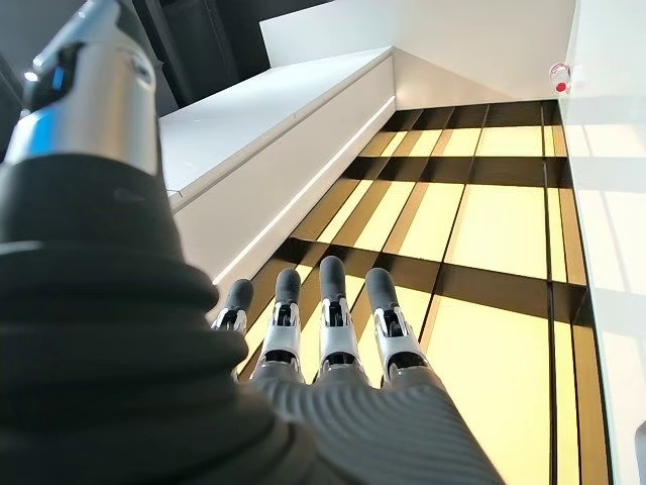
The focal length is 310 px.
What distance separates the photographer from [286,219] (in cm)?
105.3

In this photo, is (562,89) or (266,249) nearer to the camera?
(266,249)

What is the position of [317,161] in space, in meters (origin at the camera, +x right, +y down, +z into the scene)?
(0.066, -0.228, 1.175)

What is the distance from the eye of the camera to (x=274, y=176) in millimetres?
983

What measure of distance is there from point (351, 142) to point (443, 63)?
2.191 ft

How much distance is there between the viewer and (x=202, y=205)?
0.781 meters

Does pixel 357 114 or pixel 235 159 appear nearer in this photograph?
pixel 235 159

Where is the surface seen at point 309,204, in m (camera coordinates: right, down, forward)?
(0.036, -0.066, 1.172)

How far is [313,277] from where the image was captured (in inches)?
37.59

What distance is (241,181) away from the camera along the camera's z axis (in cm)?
87.5

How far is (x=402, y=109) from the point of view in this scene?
1826 millimetres

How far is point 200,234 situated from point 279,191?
0.316 meters

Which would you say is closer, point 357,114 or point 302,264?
point 302,264

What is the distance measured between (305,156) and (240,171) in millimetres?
313

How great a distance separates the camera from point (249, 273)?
3.073 ft

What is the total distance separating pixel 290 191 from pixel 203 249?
37.8 cm

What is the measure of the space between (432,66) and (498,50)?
0.277 meters

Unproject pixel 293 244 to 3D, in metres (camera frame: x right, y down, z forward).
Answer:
(-0.022, 0.073, 1.059)

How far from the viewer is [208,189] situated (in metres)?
0.790

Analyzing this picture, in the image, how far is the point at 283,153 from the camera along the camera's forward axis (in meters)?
1.009

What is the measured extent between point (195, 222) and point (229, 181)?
0.146m
